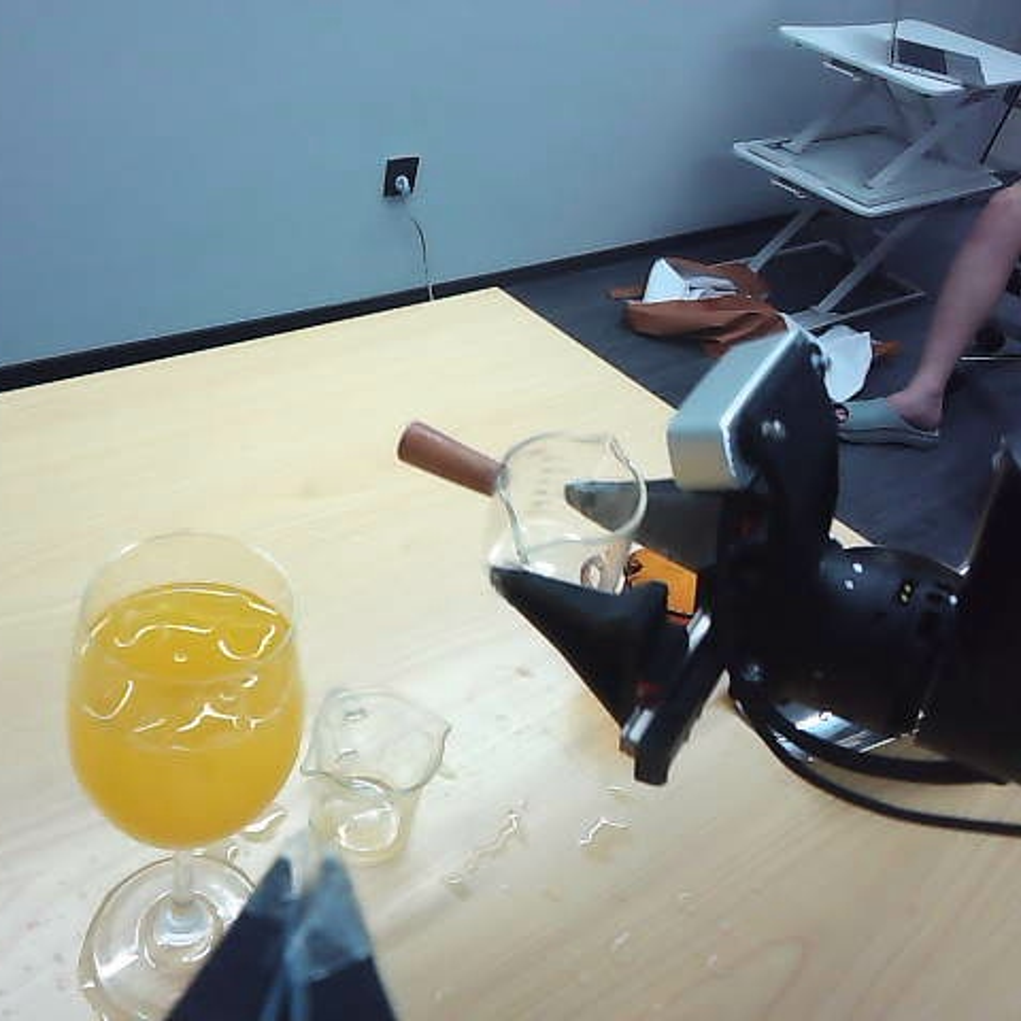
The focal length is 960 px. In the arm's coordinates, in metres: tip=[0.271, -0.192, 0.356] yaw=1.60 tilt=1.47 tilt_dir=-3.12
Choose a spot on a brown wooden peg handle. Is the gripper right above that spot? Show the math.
Brown wooden peg handle: at (449, 458)
Spot straight below the gripper: below the image
Error right in the image ~ 0.038 m
Error up in the image ~ 0.285 m
Image right, in the arm's axes = (cos(yaw), sin(yaw)) = (cos(1.60), sin(1.60)) = (-0.029, 1.000)
Image up, in the arm's axes = (-sin(yaw), cos(yaw)) = (-1.000, -0.029)
Move = error right * image right + error up * image up = 0.038 * (-0.029, 1.000) + 0.285 * (-1.000, -0.029) = (-0.286, 0.030) m
Goal = tip + move = (0.271, -0.192) + (-0.286, 0.030) = (-0.015, -0.162) m
Distance to move = sqrt((-0.286)**2 + 0.030**2) = 0.288 m
Lined up (within 0.02 m)? 0.288 >= 0.02, so no
